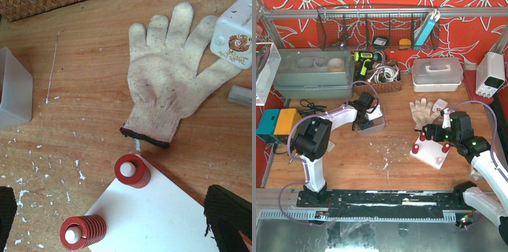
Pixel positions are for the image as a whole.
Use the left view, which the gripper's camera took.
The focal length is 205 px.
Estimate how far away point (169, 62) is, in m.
0.289
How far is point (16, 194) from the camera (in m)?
0.305
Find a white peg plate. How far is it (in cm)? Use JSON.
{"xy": [162, 221], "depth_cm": 21.8}
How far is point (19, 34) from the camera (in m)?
0.435
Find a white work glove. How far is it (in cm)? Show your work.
Location: (173, 78)
Edges: (133, 102), (216, 16)
Apparent span = √((216 − 133)² + (102 − 16)²) = 120 px
True span ≈ 17.3 cm
Depth = focal length × true span / apparent span = 205 × 17.3 / 120 = 29.6 cm
